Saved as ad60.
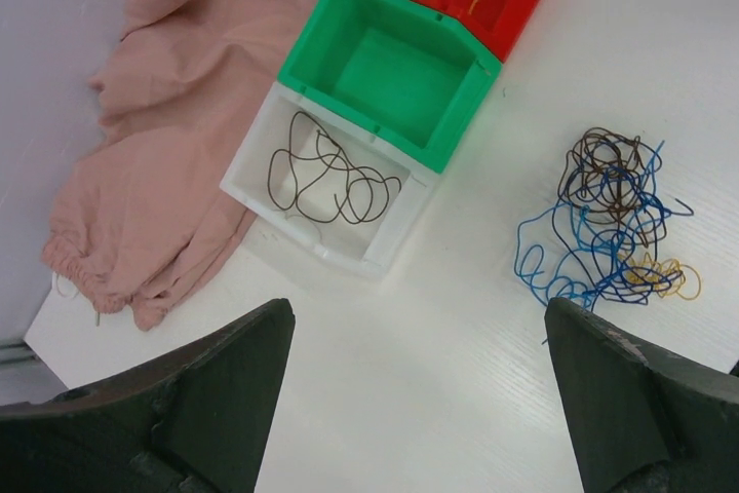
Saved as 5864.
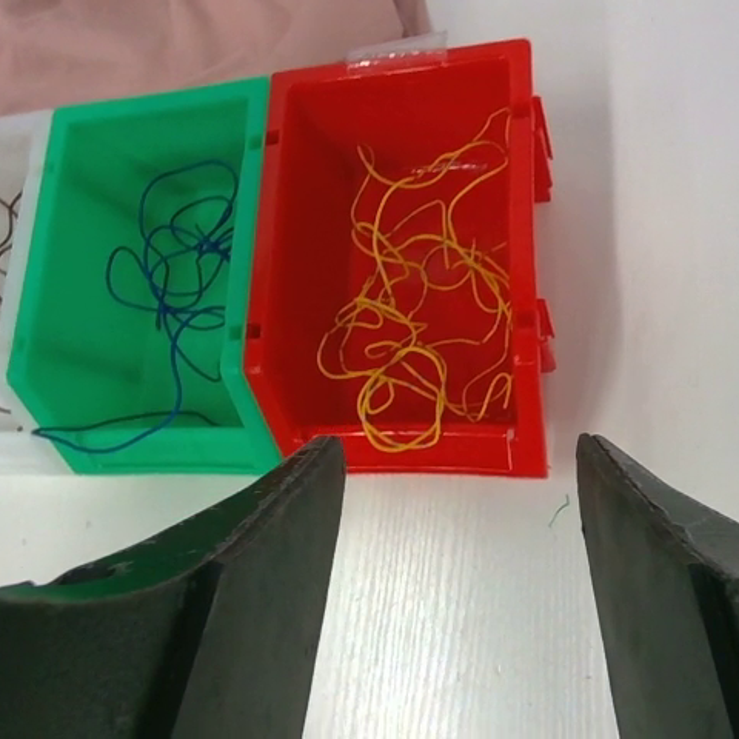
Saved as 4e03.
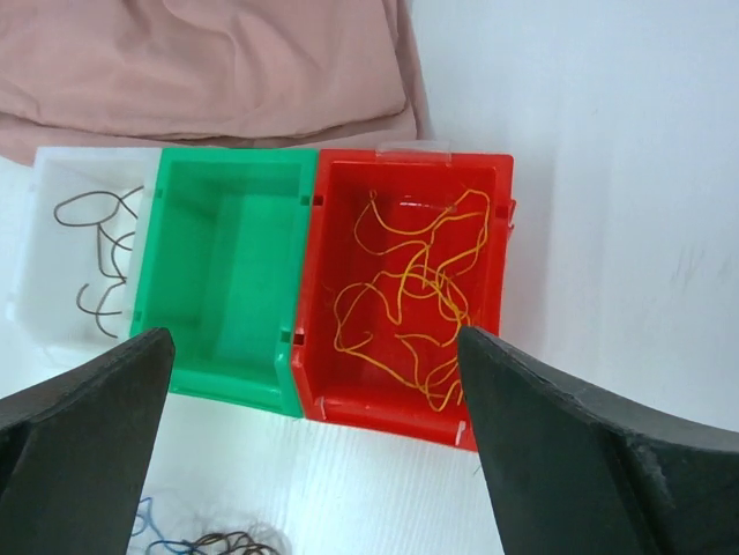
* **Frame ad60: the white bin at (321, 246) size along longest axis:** 18.4 centimetres
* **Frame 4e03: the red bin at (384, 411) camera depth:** 32.2 centimetres
